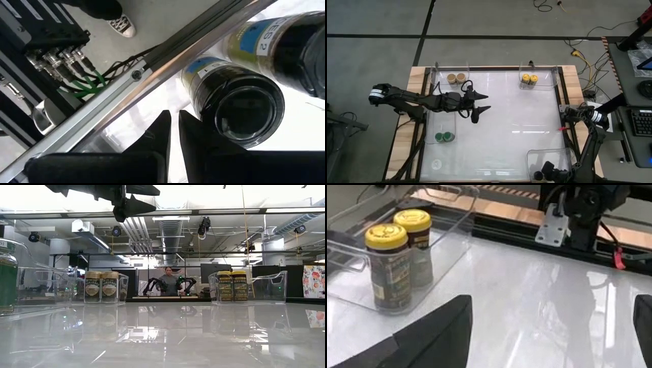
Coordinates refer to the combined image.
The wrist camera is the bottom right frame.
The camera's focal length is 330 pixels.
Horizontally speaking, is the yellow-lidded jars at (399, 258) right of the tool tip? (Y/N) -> N
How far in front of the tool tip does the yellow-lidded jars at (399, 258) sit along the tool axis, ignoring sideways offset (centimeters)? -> 27.7 centimeters
